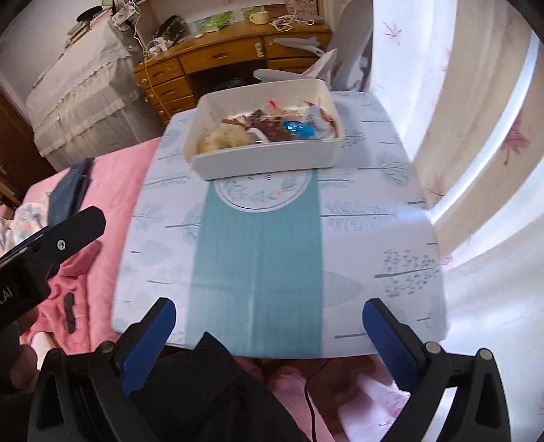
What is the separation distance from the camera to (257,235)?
0.403 m

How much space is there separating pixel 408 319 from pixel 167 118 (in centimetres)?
172.7

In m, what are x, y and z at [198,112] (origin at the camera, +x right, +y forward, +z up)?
(-0.181, 0.488, 0.272)

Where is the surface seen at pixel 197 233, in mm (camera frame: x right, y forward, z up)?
(-148, 424, -23)

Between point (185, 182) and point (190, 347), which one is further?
point (185, 182)

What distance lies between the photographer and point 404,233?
36.3cm

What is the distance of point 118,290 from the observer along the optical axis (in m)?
0.390

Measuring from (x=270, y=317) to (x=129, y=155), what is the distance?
2.949 feet

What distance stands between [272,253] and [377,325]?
0.967 feet

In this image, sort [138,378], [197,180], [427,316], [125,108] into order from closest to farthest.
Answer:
[138,378] < [427,316] < [197,180] < [125,108]

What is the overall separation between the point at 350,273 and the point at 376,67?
0.576 meters

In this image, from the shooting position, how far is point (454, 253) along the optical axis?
11.32 inches

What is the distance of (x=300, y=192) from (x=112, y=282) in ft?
2.042

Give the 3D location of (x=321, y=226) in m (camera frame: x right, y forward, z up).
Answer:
(0.088, 0.393, -0.009)

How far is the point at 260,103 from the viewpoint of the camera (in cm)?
54.7

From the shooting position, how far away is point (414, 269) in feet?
1.084

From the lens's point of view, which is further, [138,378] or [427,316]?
[427,316]

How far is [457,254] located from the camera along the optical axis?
277 millimetres

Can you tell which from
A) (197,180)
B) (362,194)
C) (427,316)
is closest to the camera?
(427,316)

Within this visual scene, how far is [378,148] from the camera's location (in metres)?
0.461

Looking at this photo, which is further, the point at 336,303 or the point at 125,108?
the point at 125,108

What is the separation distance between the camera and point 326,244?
1.237 ft

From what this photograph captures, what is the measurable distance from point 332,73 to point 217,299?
2.653 ft
